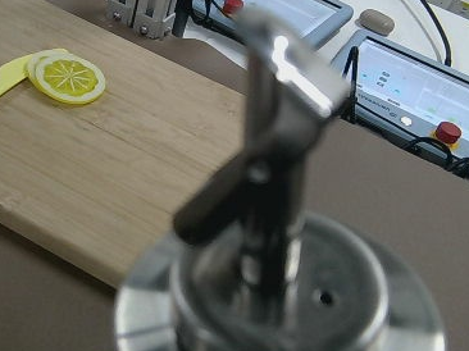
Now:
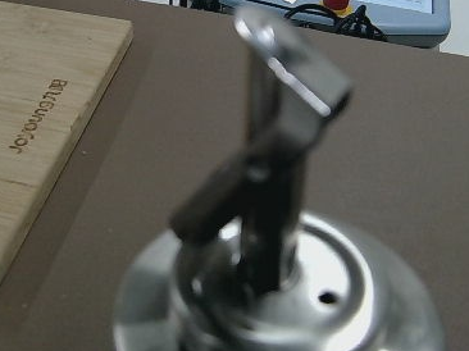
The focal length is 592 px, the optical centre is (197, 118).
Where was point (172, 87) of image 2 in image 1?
[325, 187]
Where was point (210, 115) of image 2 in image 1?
[354, 221]
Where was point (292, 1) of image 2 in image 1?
[408, 124]
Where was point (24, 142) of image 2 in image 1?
hidden
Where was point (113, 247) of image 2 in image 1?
hidden
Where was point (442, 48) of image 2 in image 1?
out of view
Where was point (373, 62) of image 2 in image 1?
out of view
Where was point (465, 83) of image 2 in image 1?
out of view
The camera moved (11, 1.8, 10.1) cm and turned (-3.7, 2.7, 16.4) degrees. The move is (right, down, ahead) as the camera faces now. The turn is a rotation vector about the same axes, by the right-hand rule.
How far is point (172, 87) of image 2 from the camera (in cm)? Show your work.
In image 1: (325, 187)
Lens distortion: small
With the camera's turn undone = (325, 187) rotated by (3.7, -2.7, -16.4) degrees = (305, 114)
Disparity in x = 305 − 172 = 133 px
Pixels from centre = 305 − 197 = 108 px
Depth = (focal length × move right − pixels from centre × move ahead) ÷ disparity = (592 × 11 − 108 × 10.1) ÷ 133 = (6512 − 1090.8) ÷ 133 = 5421.2 ÷ 133 = 40.8 cm
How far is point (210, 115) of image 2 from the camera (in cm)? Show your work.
In image 1: (354, 221)
Lens distortion: small
With the camera's turn undone = (354, 221) rotated by (3.7, -2.7, -16.4) degrees = (341, 138)
Disparity in x = 341 − 210 = 131 px
Pixels from centre = 341 − 197 = 144 px
Depth = (focal length × move right − pixels from centre × move ahead) ÷ disparity = (592 × 11 − 144 × 10.1) ÷ 131 = (6512 − 1454.4) ÷ 131 = 5057.6 ÷ 131 = 38.6 cm
